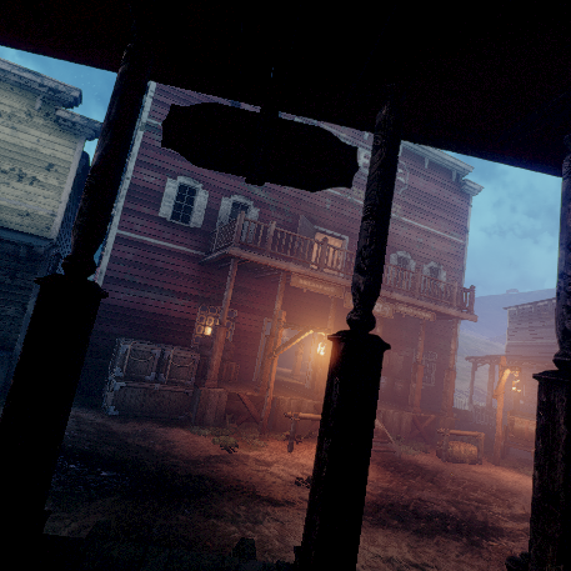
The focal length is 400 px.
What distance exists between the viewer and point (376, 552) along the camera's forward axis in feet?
18.3

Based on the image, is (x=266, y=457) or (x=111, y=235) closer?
(x=266, y=457)

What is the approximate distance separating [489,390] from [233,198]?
17871 millimetres

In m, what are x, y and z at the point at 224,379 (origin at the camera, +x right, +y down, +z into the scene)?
(-1.94, 2.95, 12.85)

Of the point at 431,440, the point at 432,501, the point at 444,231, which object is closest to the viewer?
the point at 432,501

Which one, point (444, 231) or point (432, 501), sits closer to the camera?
point (432, 501)

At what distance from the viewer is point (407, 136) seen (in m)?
3.74

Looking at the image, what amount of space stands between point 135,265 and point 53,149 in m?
4.25

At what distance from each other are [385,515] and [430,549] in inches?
42.0

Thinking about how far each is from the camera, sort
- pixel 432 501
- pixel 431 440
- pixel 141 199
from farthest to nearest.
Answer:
pixel 431 440
pixel 141 199
pixel 432 501

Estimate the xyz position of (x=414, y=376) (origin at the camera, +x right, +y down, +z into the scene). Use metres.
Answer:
(4.63, 3.25, 14.64)

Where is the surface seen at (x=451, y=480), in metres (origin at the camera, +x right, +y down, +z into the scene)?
(4.07, 4.75, 10.12)

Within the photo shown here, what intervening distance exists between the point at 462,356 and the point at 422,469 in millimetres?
50415

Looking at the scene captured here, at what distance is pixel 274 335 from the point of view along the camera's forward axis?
12147 mm

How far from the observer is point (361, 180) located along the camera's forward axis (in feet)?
56.9

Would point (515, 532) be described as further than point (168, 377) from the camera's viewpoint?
No

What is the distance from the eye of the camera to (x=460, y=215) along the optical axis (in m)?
20.1

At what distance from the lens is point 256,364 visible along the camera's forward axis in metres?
14.6

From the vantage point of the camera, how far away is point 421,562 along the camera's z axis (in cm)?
560

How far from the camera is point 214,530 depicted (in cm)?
539

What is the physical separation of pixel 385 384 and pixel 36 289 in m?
12.8

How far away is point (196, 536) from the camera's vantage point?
16.9 ft

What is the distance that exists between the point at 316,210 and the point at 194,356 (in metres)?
8.09
